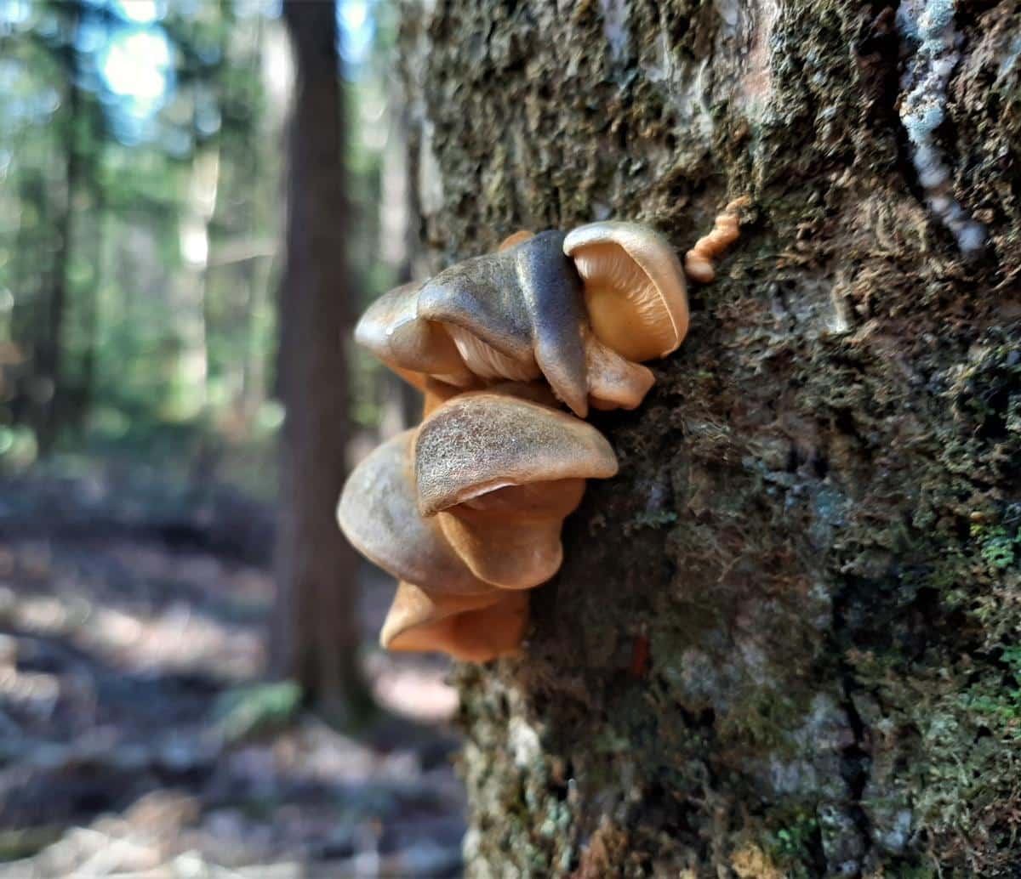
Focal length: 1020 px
| the tan mushroom cap at (506, 481) - width (cm) | 5.0 |
| the mushroom cap at (500, 448) longest visible dimension (cm) | 4.7 |
| the mushroom cluster grasp width (cm) | 7.6 |
| the mushroom cluster longest dimension (cm) | 12.4 |
| the tan mushroom cap at (506, 481) to the mushroom cluster at (504, 422) straight line (cm) | 1.6 |
